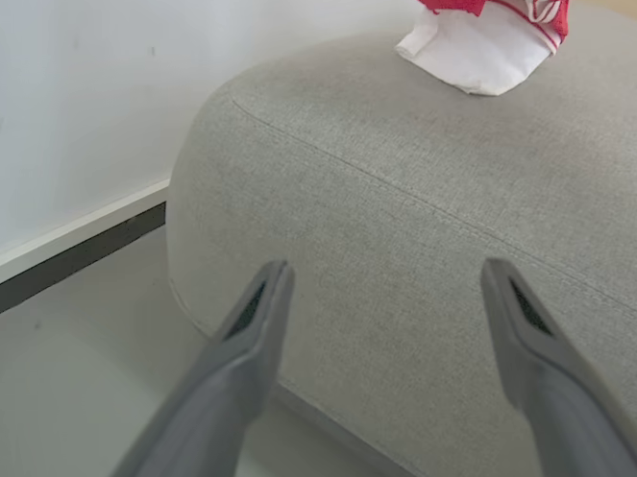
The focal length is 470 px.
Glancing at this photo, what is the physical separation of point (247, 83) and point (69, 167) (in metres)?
0.29

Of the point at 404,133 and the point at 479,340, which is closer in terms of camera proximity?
the point at 479,340

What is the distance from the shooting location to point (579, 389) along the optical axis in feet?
0.22

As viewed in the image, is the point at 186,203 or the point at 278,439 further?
the point at 278,439

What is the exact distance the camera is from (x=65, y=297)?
0.61 metres

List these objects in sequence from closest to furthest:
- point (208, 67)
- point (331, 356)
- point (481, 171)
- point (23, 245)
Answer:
point (481, 171) → point (331, 356) → point (23, 245) → point (208, 67)

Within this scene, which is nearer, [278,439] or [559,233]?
[559,233]

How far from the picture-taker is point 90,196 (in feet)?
2.01

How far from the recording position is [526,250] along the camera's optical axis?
0.28 metres

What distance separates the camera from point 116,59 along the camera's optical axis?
54.8 cm

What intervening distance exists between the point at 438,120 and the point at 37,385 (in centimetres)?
48.3

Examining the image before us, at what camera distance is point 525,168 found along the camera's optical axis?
1.019 feet

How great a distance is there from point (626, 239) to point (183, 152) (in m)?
0.34

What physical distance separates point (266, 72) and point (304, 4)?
17.45 inches

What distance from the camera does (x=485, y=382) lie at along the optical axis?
0.964 ft

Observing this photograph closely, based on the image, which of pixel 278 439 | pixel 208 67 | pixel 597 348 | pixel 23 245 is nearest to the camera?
pixel 597 348

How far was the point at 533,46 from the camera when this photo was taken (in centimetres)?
36.2

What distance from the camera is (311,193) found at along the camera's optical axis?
33.1 cm

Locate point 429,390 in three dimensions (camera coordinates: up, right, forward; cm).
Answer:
(-10.7, 7.9, 32.2)

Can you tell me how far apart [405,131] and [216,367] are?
0.28m

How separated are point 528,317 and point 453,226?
215 millimetres

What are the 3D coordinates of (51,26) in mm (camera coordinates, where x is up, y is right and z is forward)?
(205, -255, 474)

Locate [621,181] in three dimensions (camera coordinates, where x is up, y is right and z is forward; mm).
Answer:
(40, 214, 306)
